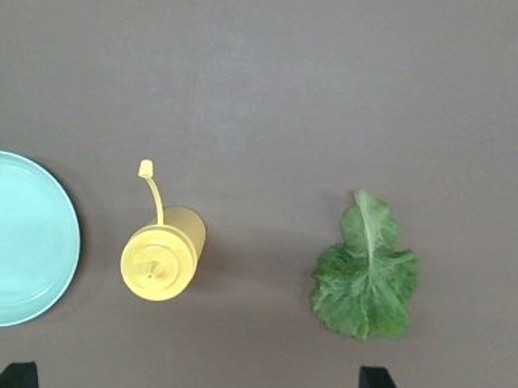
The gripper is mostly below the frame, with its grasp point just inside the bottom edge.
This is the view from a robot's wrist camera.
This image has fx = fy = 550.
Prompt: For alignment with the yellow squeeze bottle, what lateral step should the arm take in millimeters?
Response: Left: 53 mm

